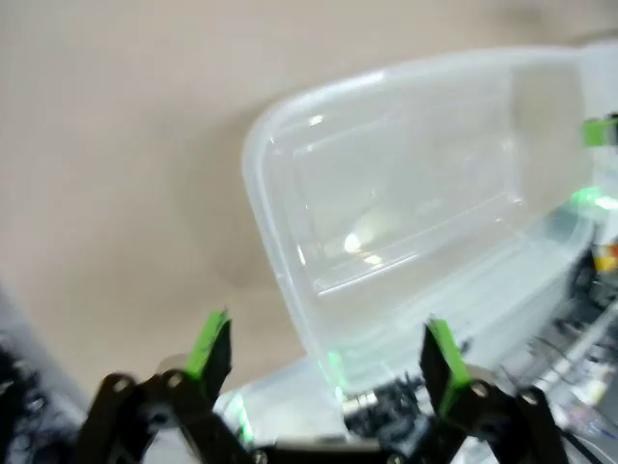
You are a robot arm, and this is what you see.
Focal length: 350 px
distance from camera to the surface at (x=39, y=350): 10 in
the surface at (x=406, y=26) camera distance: 10 in
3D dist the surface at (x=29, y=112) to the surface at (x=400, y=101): 12 in
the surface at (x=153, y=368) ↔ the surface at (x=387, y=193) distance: 11 in
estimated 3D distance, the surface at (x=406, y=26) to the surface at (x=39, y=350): 18 in
